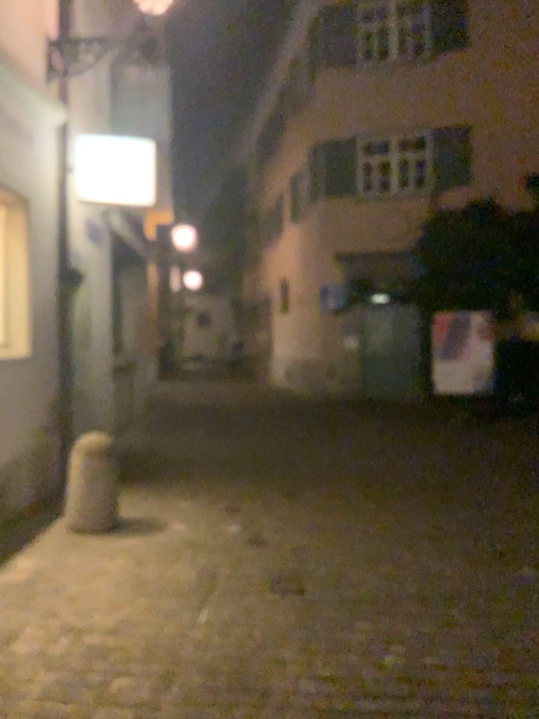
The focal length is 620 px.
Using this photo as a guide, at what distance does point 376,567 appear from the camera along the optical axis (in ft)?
13.1

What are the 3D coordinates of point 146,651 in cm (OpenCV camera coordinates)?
(-56, 138, 284)

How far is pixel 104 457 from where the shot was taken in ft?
15.0

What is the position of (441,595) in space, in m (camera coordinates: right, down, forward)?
(1.01, 1.43, 3.62)

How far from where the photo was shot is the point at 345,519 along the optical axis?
16.4ft

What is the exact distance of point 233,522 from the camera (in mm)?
4809

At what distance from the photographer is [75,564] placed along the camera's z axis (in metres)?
3.81

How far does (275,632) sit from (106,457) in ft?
6.70

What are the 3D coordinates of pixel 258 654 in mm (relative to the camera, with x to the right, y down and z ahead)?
(-47, 1401, 2854)

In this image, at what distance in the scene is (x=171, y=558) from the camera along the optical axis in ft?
13.1

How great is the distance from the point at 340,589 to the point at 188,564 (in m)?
0.97

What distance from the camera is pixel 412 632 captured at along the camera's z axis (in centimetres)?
315

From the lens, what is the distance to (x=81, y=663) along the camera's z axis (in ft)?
8.99

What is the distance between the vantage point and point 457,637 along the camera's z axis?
10.2 ft
